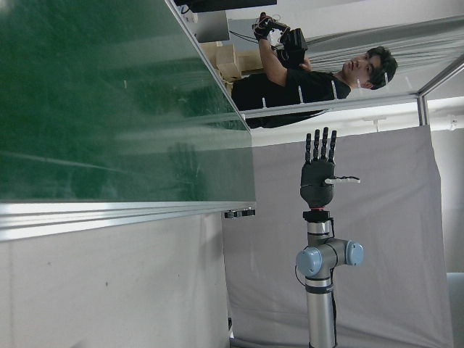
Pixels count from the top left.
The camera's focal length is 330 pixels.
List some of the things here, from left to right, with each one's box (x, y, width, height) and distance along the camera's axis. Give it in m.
gray curtain: [223, 127, 229, 221]; 1.374 m
black plastic strip: [305, 283, 29, 11]; 0.974 m

